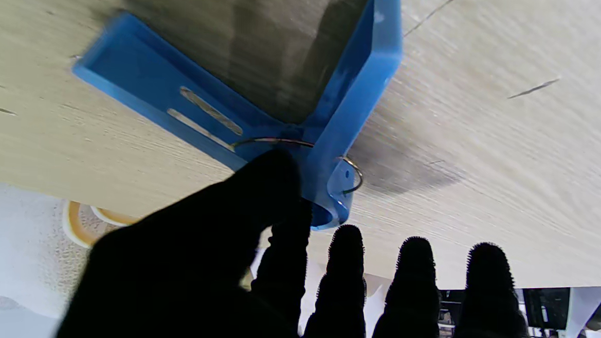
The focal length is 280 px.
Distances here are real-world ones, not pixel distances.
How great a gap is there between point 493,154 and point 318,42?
0.100 metres

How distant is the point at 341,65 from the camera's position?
9.7 centimetres

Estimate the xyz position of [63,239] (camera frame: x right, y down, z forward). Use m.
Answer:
(-0.329, 0.099, 0.394)

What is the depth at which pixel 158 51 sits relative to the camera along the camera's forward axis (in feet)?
0.347

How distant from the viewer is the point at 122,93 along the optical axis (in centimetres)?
9.9

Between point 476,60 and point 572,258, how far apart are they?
0.270 meters

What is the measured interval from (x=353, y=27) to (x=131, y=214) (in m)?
0.341

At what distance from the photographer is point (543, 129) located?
112 millimetres

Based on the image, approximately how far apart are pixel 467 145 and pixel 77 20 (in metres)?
0.166

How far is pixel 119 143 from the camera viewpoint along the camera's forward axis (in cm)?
18.3

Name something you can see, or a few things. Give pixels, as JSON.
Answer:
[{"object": "blue peg", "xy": [332, 123]}]

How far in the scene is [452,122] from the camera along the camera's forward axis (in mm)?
117

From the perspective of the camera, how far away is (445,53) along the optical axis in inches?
3.52

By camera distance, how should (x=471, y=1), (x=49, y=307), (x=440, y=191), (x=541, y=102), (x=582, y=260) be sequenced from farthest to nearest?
(x=49, y=307) > (x=582, y=260) > (x=440, y=191) > (x=541, y=102) > (x=471, y=1)

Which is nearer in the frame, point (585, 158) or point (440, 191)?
point (585, 158)

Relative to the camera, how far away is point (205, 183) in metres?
0.220

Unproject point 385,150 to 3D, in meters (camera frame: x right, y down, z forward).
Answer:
(0.044, -0.009, 0.143)

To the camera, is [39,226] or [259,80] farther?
[39,226]
